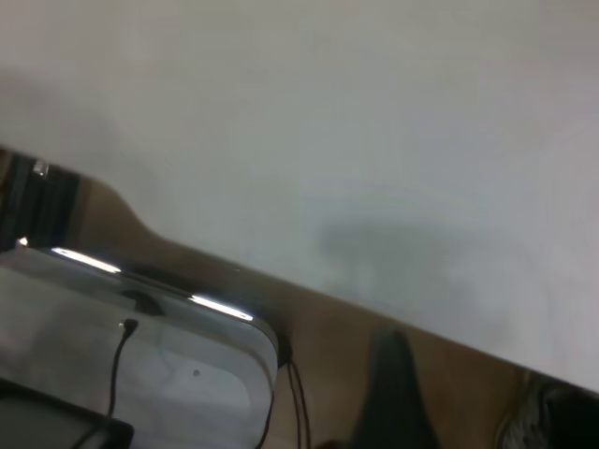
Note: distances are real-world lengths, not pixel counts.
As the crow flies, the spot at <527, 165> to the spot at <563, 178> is 3 cm.
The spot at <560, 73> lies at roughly 42 cm from the camera.
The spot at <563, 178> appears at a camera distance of 42 cm.
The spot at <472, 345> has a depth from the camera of 42 cm.
